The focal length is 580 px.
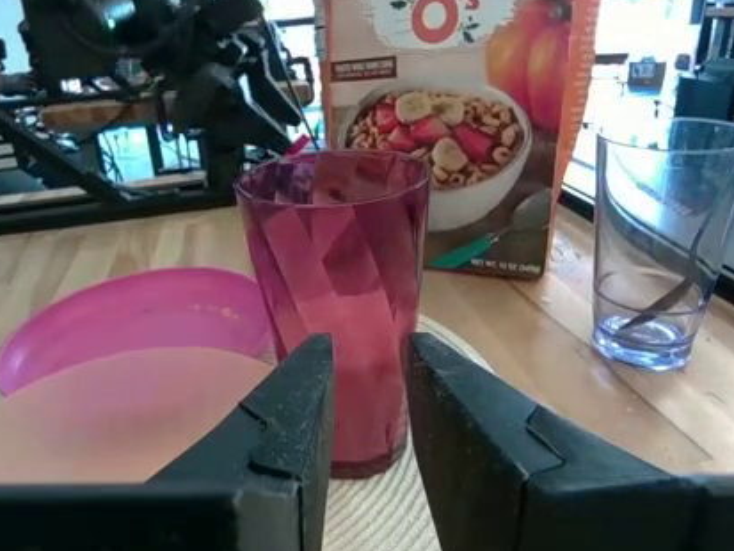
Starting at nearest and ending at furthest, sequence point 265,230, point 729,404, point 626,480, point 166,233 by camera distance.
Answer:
point 626,480
point 265,230
point 729,404
point 166,233

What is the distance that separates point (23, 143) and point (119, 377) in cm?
48.1

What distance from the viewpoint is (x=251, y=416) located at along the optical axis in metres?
0.071

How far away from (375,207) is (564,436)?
0.164 m

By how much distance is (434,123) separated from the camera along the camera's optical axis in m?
0.469

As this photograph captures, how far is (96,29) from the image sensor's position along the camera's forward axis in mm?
399

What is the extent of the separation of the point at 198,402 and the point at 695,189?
0.955 ft

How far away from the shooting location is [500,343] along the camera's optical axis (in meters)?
0.418

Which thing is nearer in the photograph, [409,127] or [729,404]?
[729,404]

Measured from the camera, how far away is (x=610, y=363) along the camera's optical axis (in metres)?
0.393

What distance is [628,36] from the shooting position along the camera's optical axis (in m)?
4.289

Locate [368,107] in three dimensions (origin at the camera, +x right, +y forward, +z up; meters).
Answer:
(0.001, 0.475, 0.139)

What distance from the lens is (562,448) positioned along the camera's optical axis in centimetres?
6.6

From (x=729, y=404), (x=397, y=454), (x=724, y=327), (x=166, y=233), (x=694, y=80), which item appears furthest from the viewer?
(x=694, y=80)

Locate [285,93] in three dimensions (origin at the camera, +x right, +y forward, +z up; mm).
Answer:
(-83, 576, 184)

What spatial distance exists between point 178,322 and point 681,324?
1.158 feet

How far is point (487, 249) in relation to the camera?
501 millimetres

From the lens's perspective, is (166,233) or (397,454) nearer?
(397,454)

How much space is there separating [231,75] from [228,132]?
2.00 inches

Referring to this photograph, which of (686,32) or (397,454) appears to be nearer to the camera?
(397,454)

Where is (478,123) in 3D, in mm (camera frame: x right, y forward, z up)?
(87, 459, 120)

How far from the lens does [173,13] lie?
1.537ft

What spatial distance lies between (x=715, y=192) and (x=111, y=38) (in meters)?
0.412
